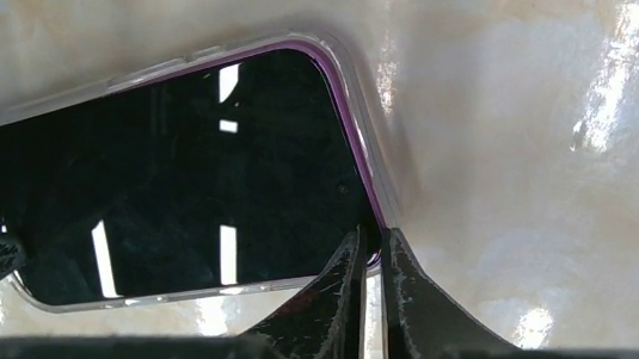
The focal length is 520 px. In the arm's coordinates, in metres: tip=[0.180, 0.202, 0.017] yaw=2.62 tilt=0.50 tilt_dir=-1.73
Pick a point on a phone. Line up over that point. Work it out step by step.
Phone: pixel (173, 181)
Where the gripper would land: (382, 218)
Offset right in the picture ≈ -0.064 m
Offset up in the picture ≈ 0.011 m
Picture right, in the arm's axes = (cos(yaw), sin(yaw)) = (cos(2.62), sin(2.62)) = (-0.867, 0.498)
Picture up, in the arm's axes = (-sin(yaw), cos(yaw)) = (-0.498, -0.867)
Move = offset right · picture right + offset up · picture up = -0.064 · (-0.867, 0.498) + 0.011 · (-0.498, -0.867) = (0.050, -0.041) m
New position = tip + move = (0.180, 0.202) + (0.050, -0.041) = (0.230, 0.161) m
Length of the move = √(0.050² + (-0.041)²) = 0.065 m
Lined up to begin with (within 0.02 m)? 0.065 ≥ 0.02, so no
